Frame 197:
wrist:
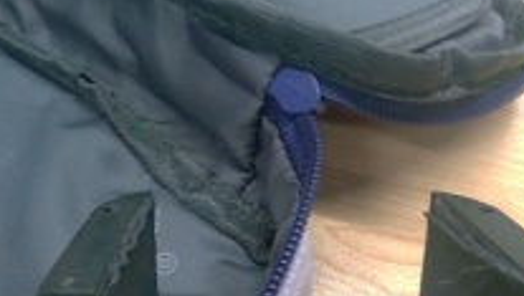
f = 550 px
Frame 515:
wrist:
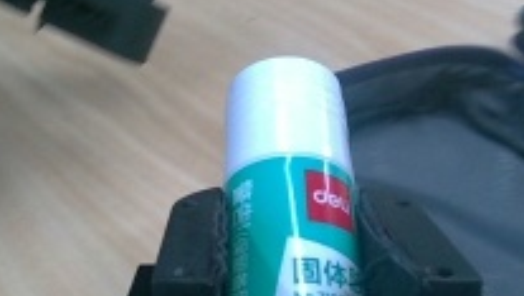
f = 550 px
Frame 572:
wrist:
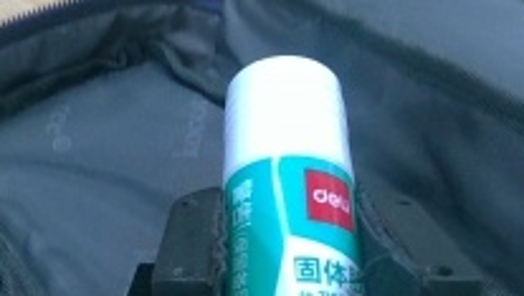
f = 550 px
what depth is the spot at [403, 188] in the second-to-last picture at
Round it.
Roughly 21 cm from the viewpoint.
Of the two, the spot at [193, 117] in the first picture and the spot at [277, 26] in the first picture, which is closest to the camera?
Pretty sure it's the spot at [277, 26] in the first picture.
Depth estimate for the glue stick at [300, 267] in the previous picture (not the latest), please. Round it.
Close to 8 cm.
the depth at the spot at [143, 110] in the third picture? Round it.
20 cm or so.
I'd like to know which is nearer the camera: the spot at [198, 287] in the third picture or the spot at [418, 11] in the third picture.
The spot at [198, 287] in the third picture is in front.
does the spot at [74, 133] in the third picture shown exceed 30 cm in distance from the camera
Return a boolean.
false
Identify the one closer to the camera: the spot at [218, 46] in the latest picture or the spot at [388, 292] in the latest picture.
The spot at [388, 292] in the latest picture is closer.
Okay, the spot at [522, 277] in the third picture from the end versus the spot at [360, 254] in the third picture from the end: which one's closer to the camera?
The spot at [522, 277] in the third picture from the end sits closer.
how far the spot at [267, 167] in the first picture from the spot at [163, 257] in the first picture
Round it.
Straight line: 4 cm.
